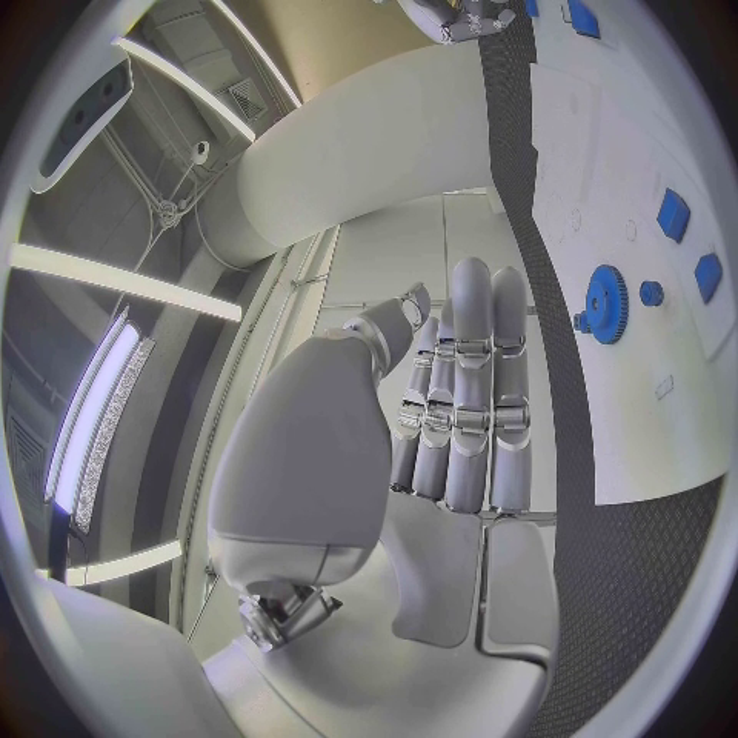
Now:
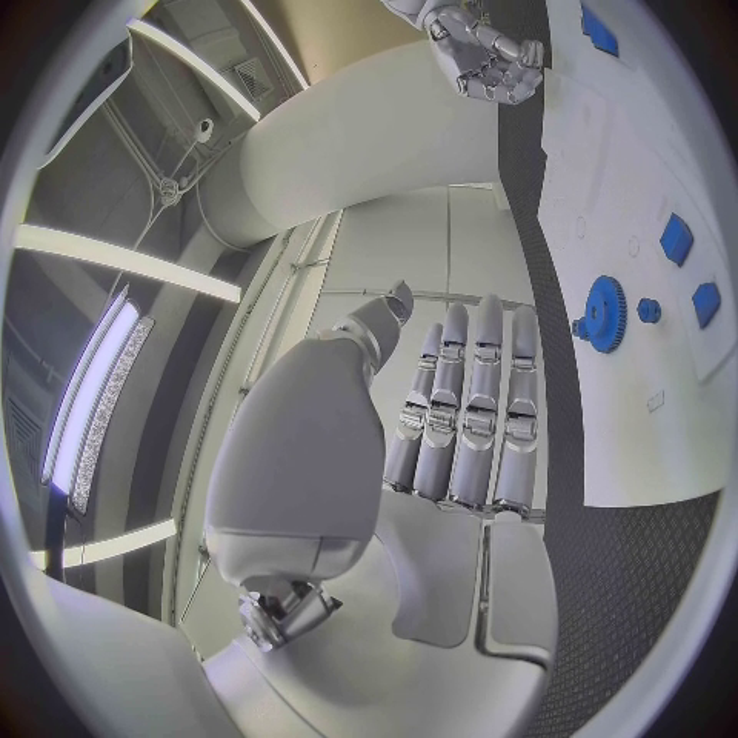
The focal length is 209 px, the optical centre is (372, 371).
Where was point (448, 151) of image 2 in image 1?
[440, 159]
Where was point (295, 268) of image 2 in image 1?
[295, 285]
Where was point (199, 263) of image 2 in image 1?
[199, 284]
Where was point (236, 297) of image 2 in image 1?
[237, 316]
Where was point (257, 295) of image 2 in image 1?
[258, 314]
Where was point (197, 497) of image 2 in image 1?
[203, 517]
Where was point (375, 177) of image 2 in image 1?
[370, 190]
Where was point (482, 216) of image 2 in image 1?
[477, 221]
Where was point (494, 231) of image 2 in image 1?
[490, 235]
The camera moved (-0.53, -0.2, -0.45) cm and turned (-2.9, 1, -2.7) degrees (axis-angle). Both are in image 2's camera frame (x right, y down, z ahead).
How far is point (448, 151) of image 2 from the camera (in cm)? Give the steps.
Match in image 1: (440, 159)
Lens distortion: too large to triangulate
Depth by eye ≈ 83.6 cm
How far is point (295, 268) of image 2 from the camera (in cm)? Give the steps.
Match in image 1: (295, 285)
Lens distortion: too large to triangulate
Depth by eye ≈ 183.7 cm
